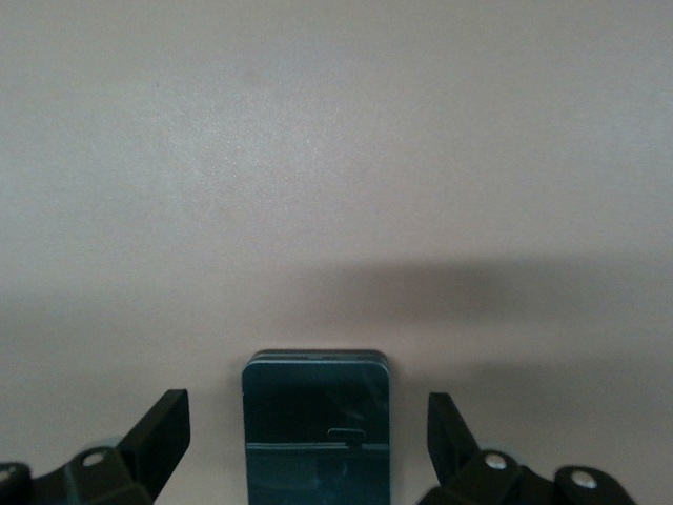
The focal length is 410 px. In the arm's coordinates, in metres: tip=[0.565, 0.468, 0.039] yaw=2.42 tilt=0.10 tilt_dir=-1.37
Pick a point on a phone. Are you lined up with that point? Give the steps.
Phone: at (317, 405)
Where the gripper would land: (321, 376)
Offset right in the image ≈ -0.002 m
Offset up in the image ≈ -0.014 m
Image right, in the arm's axes = (cos(yaw), sin(yaw)) = (cos(2.42), sin(2.42)) = (-0.751, 0.661)
Image up, in the arm's axes = (-sin(yaw), cos(yaw)) = (-0.661, -0.751)
Move = offset right × image right + offset up × image up = -0.002 × (-0.751, 0.661) + (-0.014) × (-0.661, -0.751) = (0.011, 0.009) m
New position = tip + move = (0.565, 0.468) + (0.011, 0.009) = (0.576, 0.477) m
Distance to move = √(0.011² + 0.009²) = 0.014 m
Lined up (within 0.02 m)? 0.014 < 0.02, so yes
